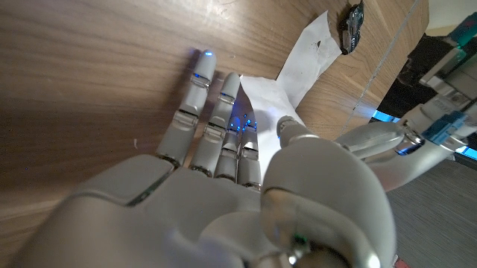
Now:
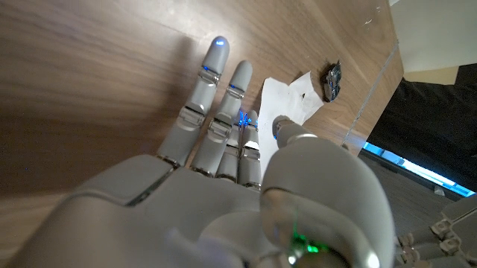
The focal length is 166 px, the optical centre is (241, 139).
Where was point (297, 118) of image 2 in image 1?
[311, 72]
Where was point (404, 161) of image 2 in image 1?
hidden
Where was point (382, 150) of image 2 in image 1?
[392, 118]
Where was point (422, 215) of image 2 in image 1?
[430, 181]
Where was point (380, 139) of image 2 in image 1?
[391, 106]
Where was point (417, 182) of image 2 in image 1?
hidden
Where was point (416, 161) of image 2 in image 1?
hidden
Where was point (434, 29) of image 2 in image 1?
out of view
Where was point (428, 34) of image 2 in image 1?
out of view
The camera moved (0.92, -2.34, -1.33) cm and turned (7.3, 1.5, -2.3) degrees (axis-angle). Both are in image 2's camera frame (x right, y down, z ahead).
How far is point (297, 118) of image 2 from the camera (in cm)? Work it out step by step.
Same point in image 1: (311, 72)
Lens distortion: small, but non-square pixels can throw off triangulation
Depth by eye: about 26.7 cm
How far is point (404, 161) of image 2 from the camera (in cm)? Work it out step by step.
Same point in image 1: hidden, so can't triangulate
Depth by eye: about 139.4 cm
